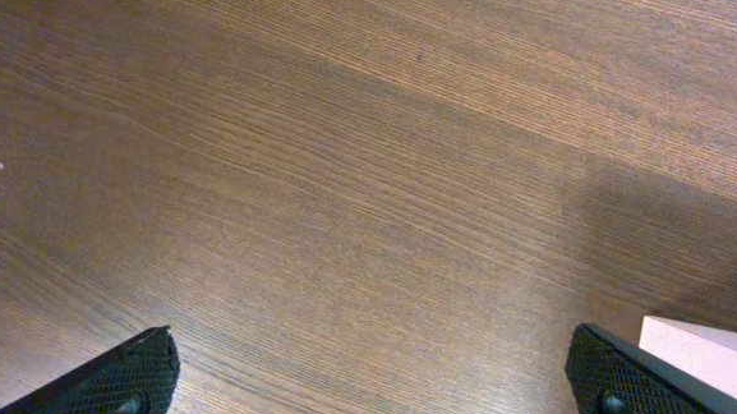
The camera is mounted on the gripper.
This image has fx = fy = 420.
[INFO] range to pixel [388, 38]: 13.1 inches
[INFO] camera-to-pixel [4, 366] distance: 13.7 inches
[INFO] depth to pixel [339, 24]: 13.2 inches
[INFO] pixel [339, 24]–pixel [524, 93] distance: 6.2 inches
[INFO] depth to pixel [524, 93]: 12.6 inches
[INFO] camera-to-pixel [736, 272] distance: 11.8 inches
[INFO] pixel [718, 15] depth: 12.2 inches
